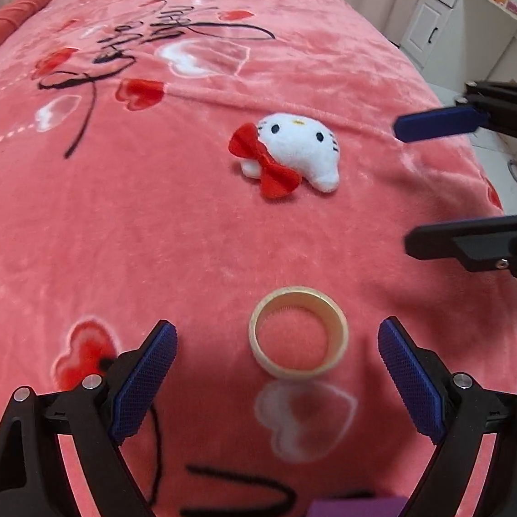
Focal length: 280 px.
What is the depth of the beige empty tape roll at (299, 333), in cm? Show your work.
True size ≈ 4.5 cm
Opposite edges: (298, 286), (298, 380)
Apparent size = 380 - 286 = 94 px
Distance from the camera = focal length * true size / apparent size = 280 * 4.5 / 94 = 13.4 cm
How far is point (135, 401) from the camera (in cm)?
7.2
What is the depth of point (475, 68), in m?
1.122
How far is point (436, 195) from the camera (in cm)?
18.6
